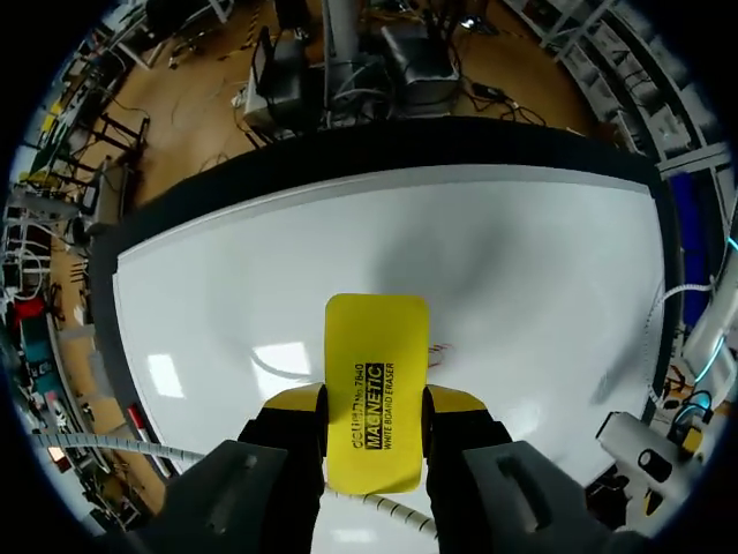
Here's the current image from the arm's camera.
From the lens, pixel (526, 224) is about 190mm away.
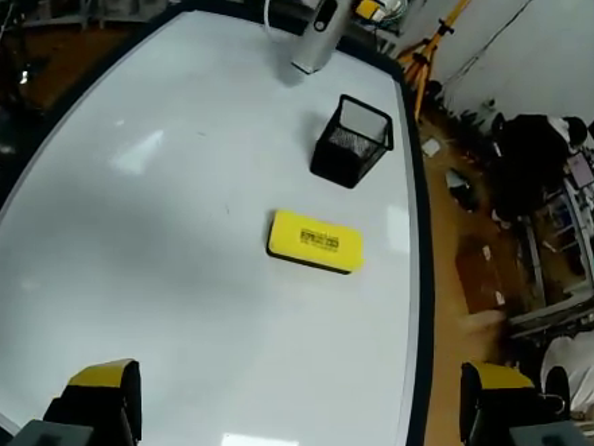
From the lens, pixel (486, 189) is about 2089mm away.
